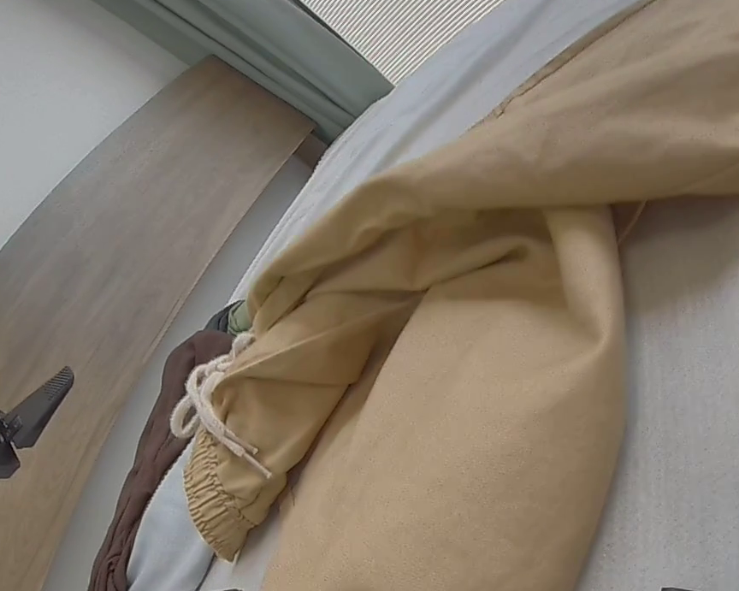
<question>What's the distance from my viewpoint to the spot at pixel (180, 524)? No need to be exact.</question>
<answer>0.32 m.</answer>
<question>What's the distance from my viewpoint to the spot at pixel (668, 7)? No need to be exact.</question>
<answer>0.22 m.</answer>
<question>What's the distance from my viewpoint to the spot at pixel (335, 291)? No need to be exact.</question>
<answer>0.23 m.</answer>
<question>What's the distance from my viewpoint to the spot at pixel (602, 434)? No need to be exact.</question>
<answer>0.09 m.</answer>
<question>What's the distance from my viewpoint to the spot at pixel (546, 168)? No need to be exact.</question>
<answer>0.13 m.</answer>
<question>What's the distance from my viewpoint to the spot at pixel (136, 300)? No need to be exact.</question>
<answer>0.91 m.</answer>
